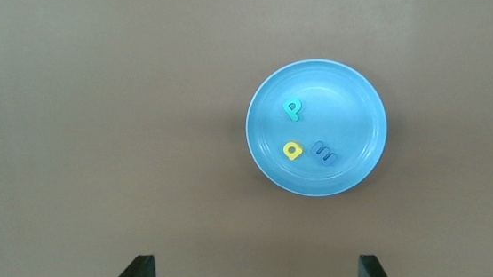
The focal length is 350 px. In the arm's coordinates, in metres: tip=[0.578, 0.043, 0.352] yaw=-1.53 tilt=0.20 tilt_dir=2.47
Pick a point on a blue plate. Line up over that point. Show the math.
Blue plate: at (317, 126)
Where the gripper would land: (304, 118)
Offset right in the picture ≈ 0.020 m
Offset up in the picture ≈ -0.011 m
Picture right, in the arm's axes = (cos(yaw), sin(yaw)) = (cos(-1.53), sin(-1.53)) = (0.041, -0.999)
Picture up, in the arm's axes = (-sin(yaw), cos(yaw)) = (0.999, 0.041)
Move = offset right * picture right + offset up * picture up = 0.020 * (0.041, -0.999) + (-0.011) * (0.999, 0.041) = (-0.010, -0.020) m
Target = tip + move = (0.578, 0.043) + (-0.010, -0.020) = (0.568, 0.023) m
Length of the move = sqrt((-0.010)^2 + (-0.020)^2) = 0.022 m
Lined up already (within 0.02 m)? 0.022 >= 0.02, so no
